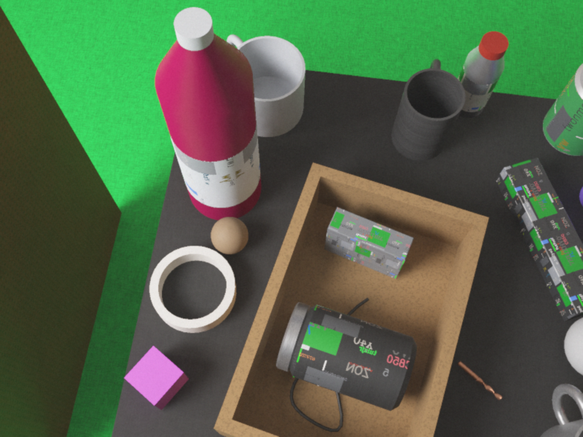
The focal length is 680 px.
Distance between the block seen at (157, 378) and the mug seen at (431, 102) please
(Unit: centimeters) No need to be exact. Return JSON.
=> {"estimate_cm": 46}
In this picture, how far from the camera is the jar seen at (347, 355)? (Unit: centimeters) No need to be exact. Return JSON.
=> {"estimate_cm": 66}
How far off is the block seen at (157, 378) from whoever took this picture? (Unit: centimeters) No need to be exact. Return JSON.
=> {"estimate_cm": 69}
